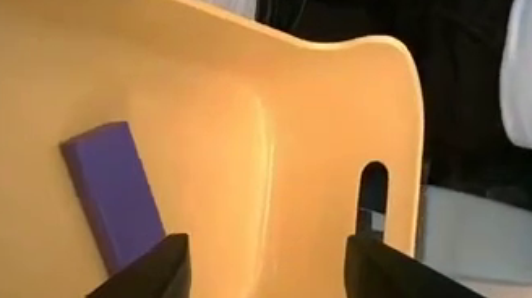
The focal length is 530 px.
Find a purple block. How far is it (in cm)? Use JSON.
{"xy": [115, 195], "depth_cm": 19.2}
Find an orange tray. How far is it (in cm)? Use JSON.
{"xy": [330, 117], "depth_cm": 23.2}
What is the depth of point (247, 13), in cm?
25.4
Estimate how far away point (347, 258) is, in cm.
10.1
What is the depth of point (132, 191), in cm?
19.5
